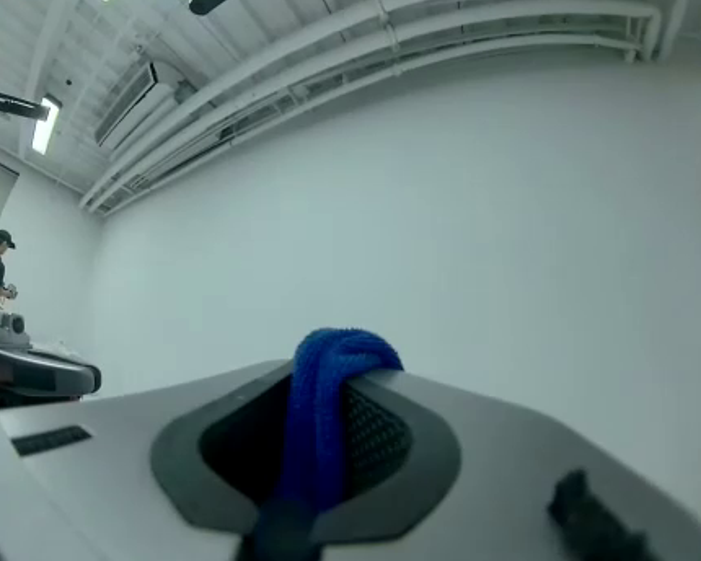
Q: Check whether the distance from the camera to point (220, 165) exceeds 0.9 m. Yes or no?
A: yes
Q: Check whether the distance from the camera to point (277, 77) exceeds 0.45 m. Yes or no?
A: yes
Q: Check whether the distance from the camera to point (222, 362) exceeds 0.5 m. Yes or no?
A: yes
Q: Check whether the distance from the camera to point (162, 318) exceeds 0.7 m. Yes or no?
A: yes
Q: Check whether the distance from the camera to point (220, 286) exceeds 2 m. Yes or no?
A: no
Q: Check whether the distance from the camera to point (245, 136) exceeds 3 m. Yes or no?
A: no
